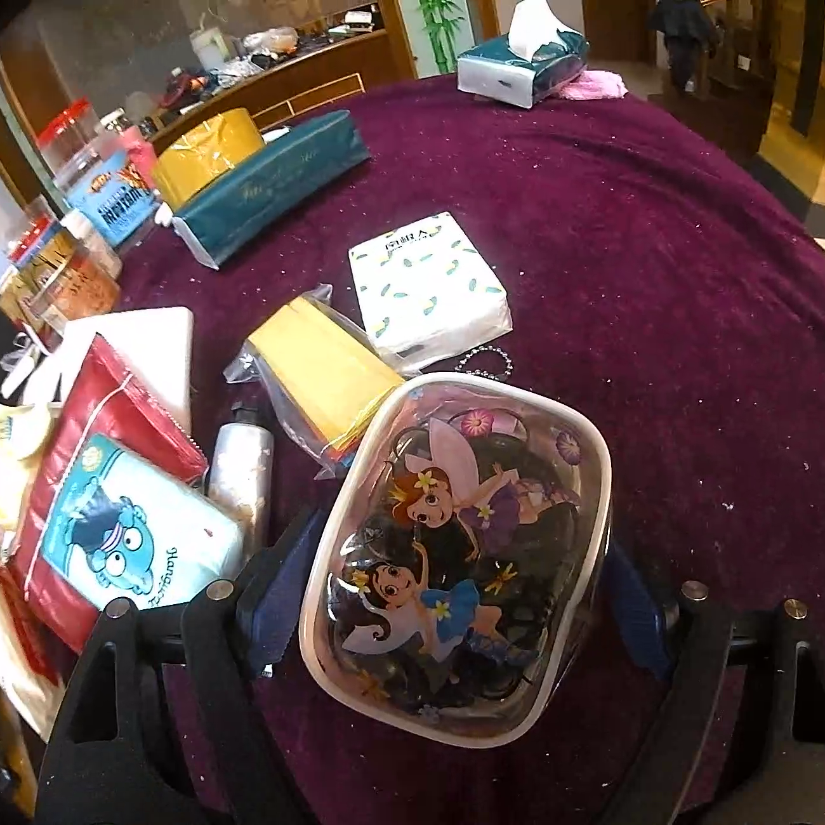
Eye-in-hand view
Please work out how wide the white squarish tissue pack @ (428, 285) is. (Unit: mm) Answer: 54
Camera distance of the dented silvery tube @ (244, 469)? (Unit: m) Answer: 0.132
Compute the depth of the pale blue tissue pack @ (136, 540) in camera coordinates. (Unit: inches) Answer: 3.5
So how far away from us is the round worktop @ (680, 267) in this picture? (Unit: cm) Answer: 16.4
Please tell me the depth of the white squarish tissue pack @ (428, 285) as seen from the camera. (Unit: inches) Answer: 5.8
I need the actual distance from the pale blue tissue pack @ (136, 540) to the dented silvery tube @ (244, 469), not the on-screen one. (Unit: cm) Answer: 5.2
